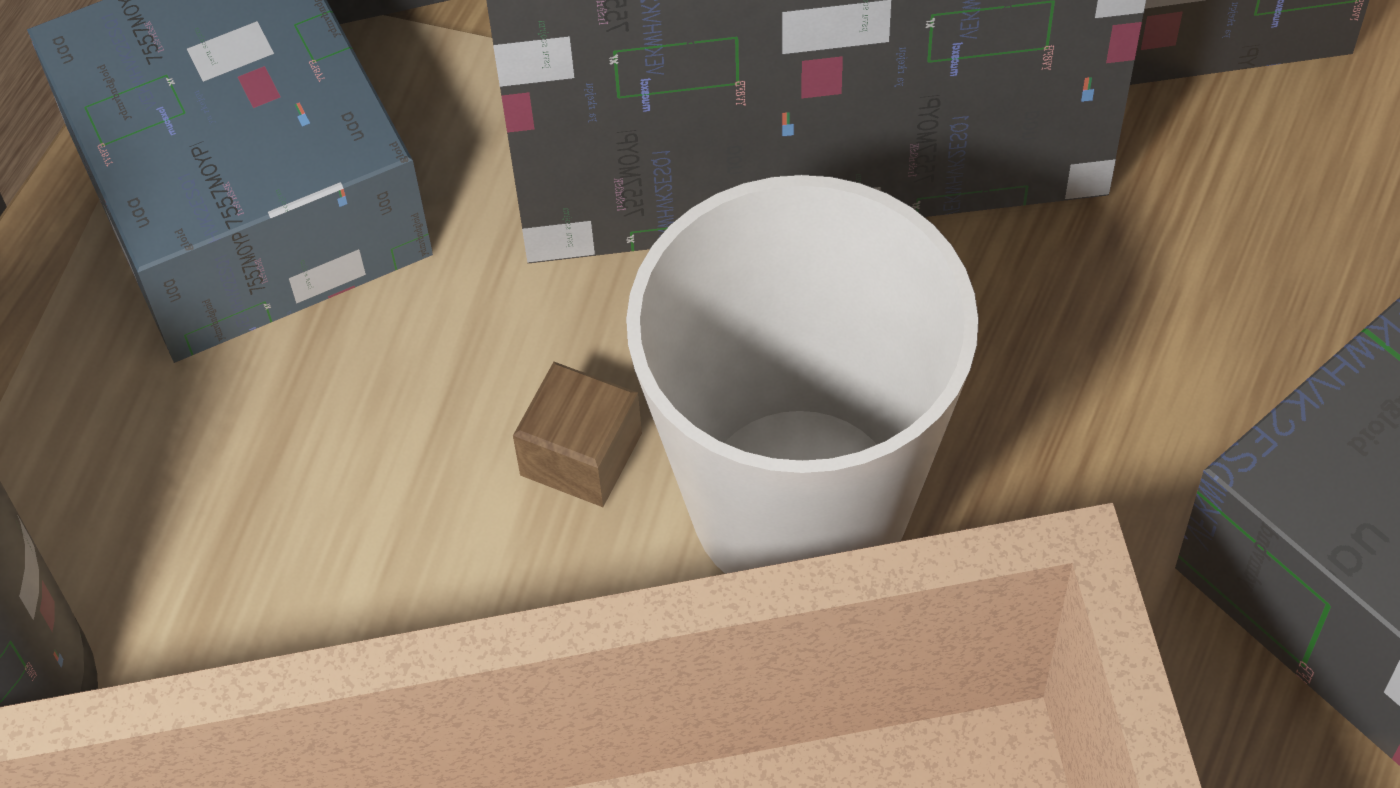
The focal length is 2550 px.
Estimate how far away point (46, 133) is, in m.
1.810
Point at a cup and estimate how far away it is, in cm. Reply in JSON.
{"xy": [800, 364], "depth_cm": 63.9}
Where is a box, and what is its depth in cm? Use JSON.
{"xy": [233, 157], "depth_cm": 64.9}
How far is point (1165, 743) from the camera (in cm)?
53.2
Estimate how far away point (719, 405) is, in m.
0.638
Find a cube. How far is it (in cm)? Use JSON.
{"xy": [578, 434], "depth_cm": 63.0}
